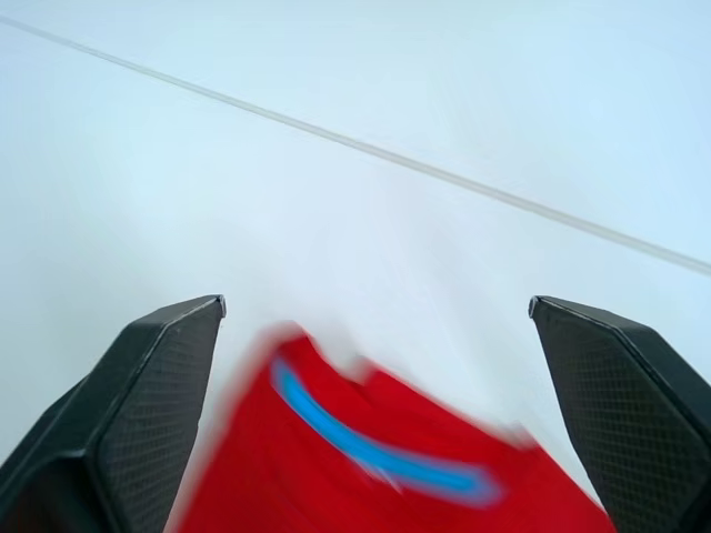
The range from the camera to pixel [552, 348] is 94 mm.
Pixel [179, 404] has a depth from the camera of 77 mm.
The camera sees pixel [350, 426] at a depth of 173 mm.
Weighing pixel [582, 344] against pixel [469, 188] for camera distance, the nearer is pixel [582, 344].
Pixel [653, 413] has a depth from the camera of 62 mm.
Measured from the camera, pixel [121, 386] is 60 mm away.
